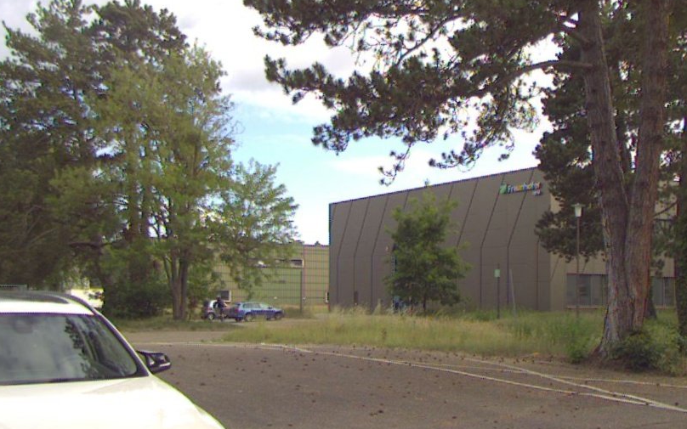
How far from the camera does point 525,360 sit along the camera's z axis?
53.6ft

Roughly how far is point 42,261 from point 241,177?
17.5m

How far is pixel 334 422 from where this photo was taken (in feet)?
29.8

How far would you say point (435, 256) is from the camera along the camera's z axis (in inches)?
1811

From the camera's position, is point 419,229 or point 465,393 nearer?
point 465,393

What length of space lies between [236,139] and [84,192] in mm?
9786

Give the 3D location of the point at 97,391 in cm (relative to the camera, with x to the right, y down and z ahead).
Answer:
(-139, 95, 461)

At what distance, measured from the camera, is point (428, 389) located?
12095 mm

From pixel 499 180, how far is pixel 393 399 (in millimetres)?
49449

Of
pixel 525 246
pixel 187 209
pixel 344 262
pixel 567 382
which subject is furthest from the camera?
pixel 344 262

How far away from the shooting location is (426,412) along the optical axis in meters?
10.0

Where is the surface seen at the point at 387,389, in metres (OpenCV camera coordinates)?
(0.62, 2.40, 11.81)

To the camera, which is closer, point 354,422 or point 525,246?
point 354,422

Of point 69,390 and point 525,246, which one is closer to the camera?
point 69,390

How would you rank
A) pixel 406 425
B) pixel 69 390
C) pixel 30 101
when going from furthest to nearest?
pixel 30 101, pixel 406 425, pixel 69 390

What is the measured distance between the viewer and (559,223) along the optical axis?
4235 centimetres

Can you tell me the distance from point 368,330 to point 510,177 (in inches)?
1421

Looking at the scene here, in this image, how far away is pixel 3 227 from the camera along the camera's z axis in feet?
140

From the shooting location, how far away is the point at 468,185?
6208cm

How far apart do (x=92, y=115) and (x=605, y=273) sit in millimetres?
31362

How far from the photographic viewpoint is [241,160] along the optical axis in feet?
141

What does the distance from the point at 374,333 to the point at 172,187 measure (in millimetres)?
21736

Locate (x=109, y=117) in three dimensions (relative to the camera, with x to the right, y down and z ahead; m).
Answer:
(-12.34, -4.87, 44.14)
